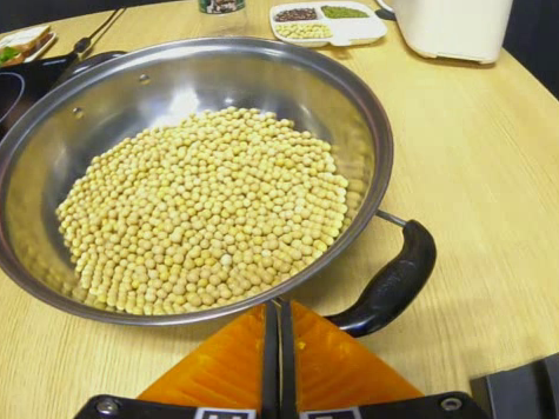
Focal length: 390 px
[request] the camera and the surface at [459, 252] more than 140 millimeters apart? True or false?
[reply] True.
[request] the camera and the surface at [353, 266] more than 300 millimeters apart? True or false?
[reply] False.
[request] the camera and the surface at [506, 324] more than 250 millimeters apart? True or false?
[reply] False.
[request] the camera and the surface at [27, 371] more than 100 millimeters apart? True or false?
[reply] True.
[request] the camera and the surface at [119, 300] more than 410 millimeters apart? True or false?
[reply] False.
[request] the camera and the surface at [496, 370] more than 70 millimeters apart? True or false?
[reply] True.
